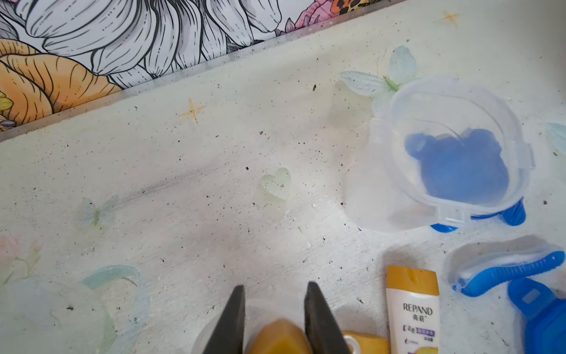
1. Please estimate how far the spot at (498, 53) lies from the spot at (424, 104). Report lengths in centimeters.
28.7
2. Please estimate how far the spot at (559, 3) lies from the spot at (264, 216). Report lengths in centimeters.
50.8
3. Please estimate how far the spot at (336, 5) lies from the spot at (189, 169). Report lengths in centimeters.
30.3
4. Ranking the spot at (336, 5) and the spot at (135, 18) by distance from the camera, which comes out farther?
spot at (336, 5)
